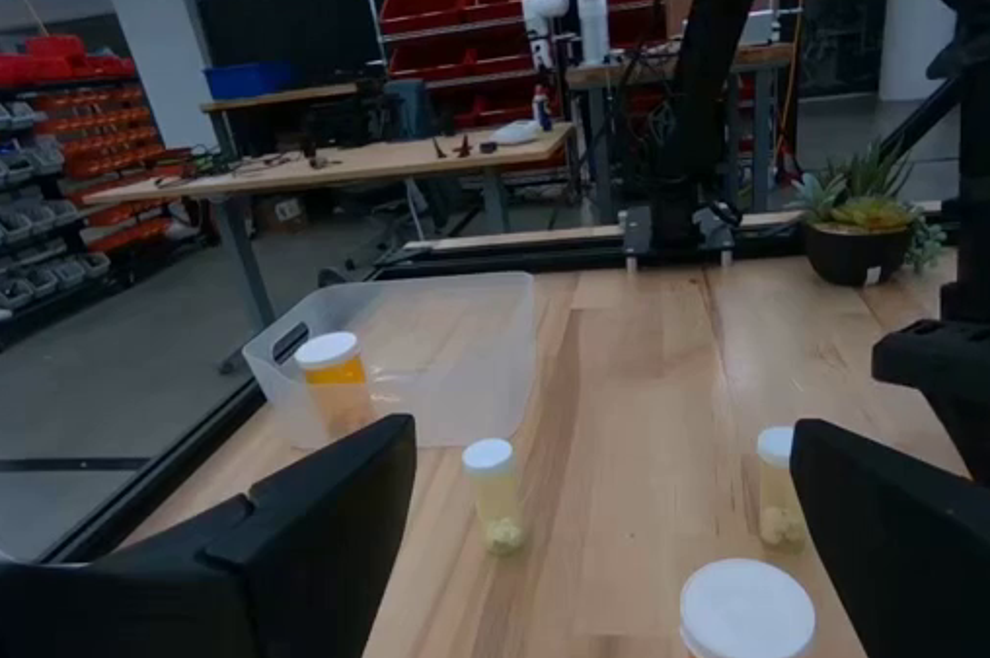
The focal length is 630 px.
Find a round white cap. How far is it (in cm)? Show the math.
Pixel: (328, 349)
Opposite edges: (295, 358), (357, 343)
Apparent size = √((357 − 295)² + (358 − 343)²) = 64 px
True size ≈ 4.4 cm
Distance = focal length × true size / apparent size = 630 × 4.4 / 64 = 43.3 cm
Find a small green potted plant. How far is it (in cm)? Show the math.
Pixel: (870, 232)
Opposite edges: (840, 164), (888, 275)
Apparent size = √((888 − 840)² + (275 − 164)²) = 121 px
True size ≈ 11.9 cm
Distance = focal length × true size / apparent size = 630 × 11.9 / 121 = 62.0 cm
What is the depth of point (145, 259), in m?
4.37
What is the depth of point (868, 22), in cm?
441.5
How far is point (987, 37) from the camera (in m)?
0.26
